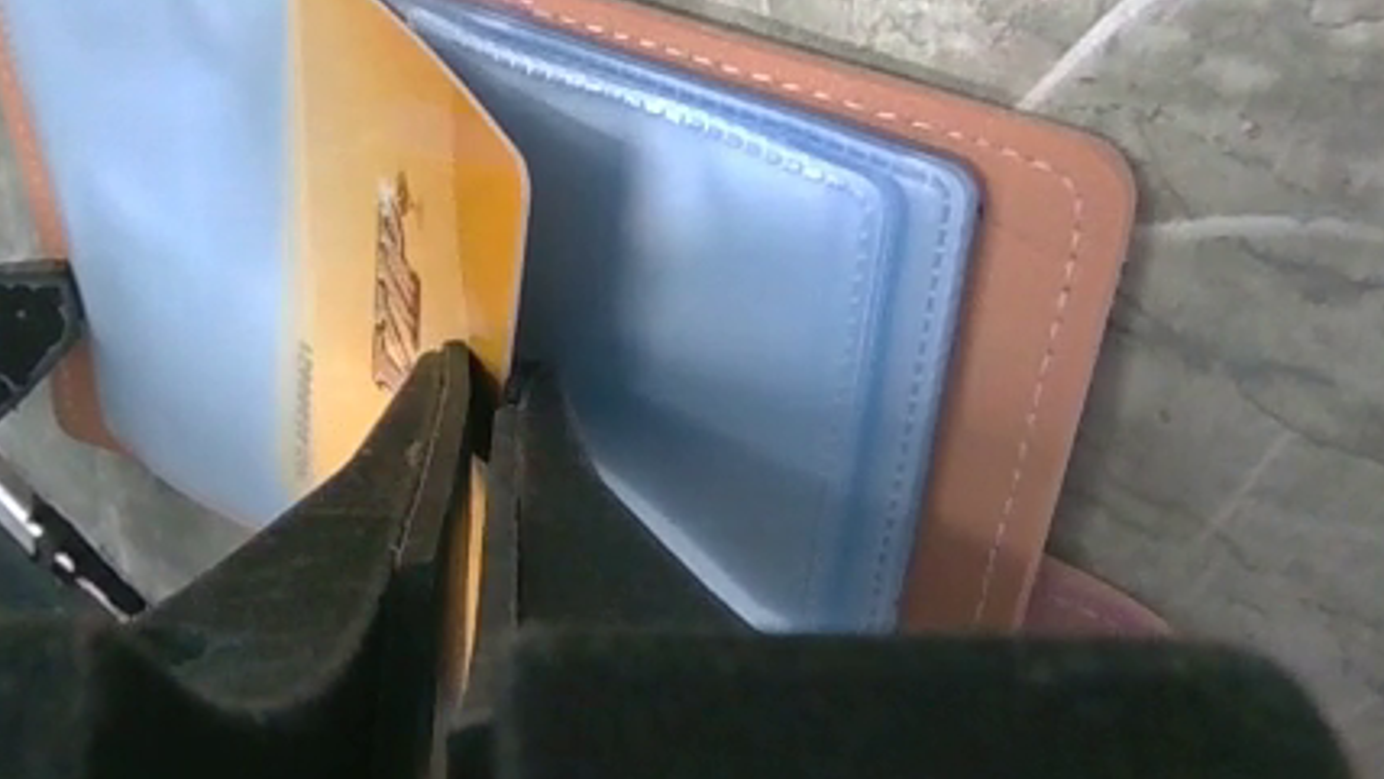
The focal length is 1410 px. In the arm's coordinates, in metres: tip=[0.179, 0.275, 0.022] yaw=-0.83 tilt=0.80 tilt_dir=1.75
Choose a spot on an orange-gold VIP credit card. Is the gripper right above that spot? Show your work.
Orange-gold VIP credit card: pixel (412, 182)
Spot straight below the gripper: (573, 334)
Error right in the image ~ -0.015 m
Error up in the image ~ 0.018 m
Image right, in the arm's axes = (cos(yaw), sin(yaw)) = (cos(-0.83), sin(-0.83)) = (0.675, -0.738)
Image up, in the arm's axes = (-sin(yaw), cos(yaw)) = (0.738, 0.675)
Move = error right * image right + error up * image up = -0.015 * (0.675, -0.738) + 0.018 * (0.738, 0.675) = (0.003, 0.023) m
Target = tip + move = (0.179, 0.275) + (0.003, 0.023) = (0.182, 0.298) m
Length of the move = sqrt(0.003**2 + 0.023**2) = 0.023 m
Lined up (within 0.02 m)? 0.023 >= 0.02, so no
